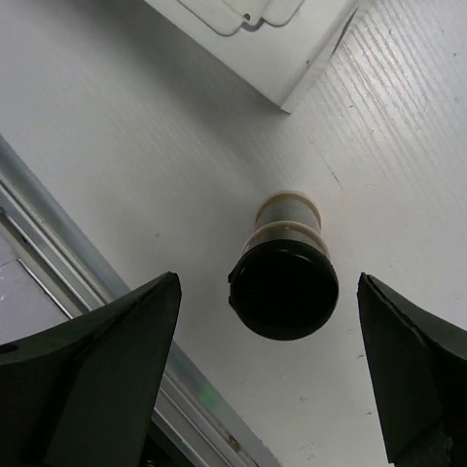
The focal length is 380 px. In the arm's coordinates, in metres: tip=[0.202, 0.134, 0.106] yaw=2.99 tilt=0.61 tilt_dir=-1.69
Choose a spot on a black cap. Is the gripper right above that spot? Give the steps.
Black cap: at (282, 281)
Spot straight below the gripper: (268, 281)
Offset right in the picture: about 0.005 m
Offset up in the picture: about 0.004 m
Picture right, in the arm's axes = (cos(yaw), sin(yaw)) = (cos(2.99), sin(2.99)) = (-0.989, 0.151)
Picture up, in the arm's axes = (-sin(yaw), cos(yaw)) = (-0.151, -0.989)
Move = offset right * picture right + offset up * picture up = 0.005 * (-0.989, 0.151) + 0.004 * (-0.151, -0.989) = (-0.006, -0.003) m
Goal = tip + move = (0.202, 0.134) + (-0.006, -0.003) = (0.196, 0.131) m
Distance to move = sqrt((-0.006)^2 + (-0.003)^2) = 0.007 m
Lined up (within 0.02 m)? 0.007 < 0.02, so yes
